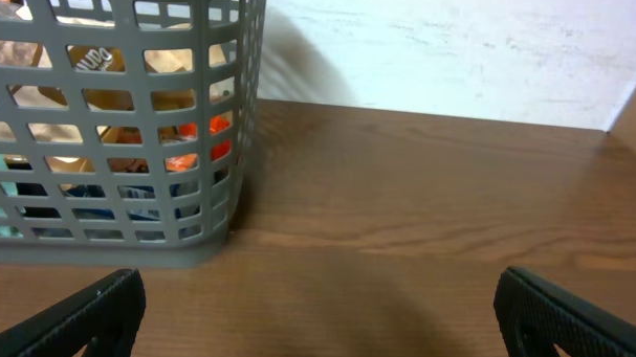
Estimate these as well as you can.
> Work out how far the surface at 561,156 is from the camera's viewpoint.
53.2 cm
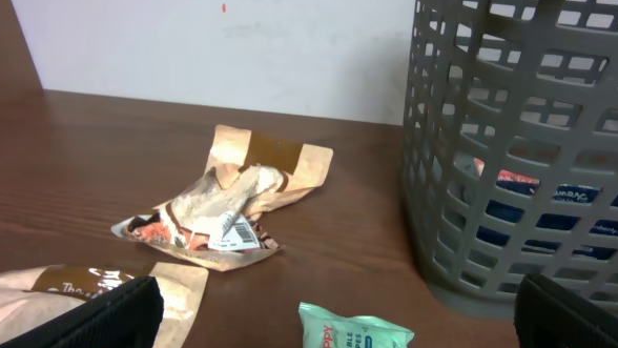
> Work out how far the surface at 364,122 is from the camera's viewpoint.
60.8 cm
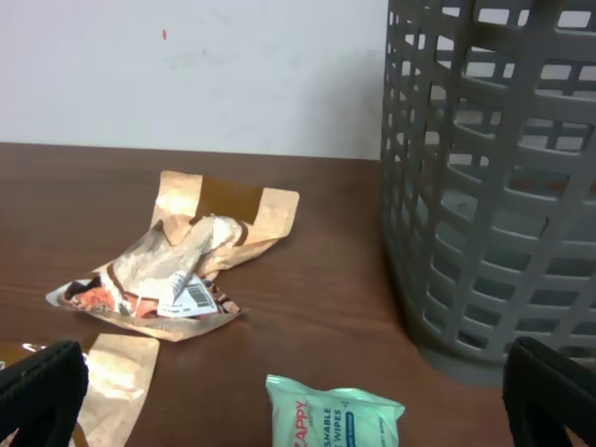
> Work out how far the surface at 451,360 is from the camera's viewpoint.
28.4 cm
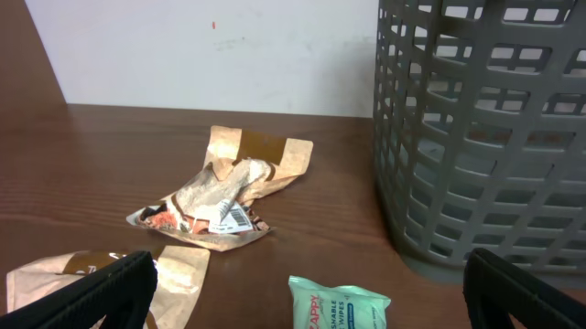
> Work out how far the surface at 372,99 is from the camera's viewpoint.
58.7 cm
